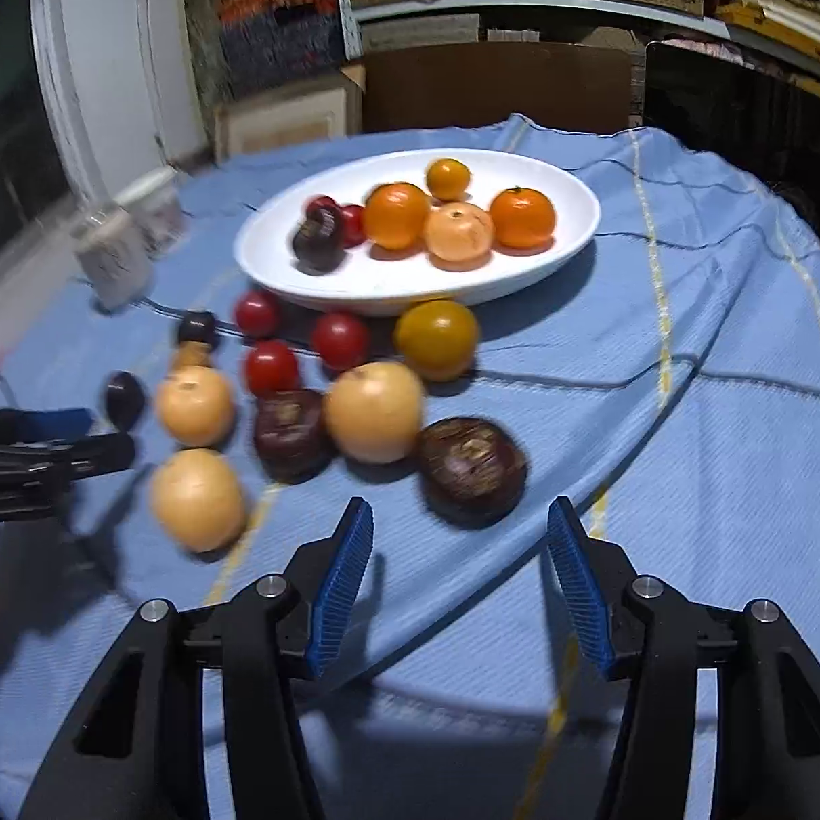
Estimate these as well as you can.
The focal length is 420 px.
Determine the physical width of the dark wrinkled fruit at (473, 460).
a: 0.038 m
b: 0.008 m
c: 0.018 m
a: 0.038 m
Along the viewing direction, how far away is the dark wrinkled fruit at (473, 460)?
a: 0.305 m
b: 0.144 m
b: 0.144 m
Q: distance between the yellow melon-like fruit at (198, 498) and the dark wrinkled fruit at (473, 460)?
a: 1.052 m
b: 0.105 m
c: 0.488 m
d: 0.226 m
b: 0.105 m
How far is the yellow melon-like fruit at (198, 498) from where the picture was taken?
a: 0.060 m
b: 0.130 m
b: 0.130 m
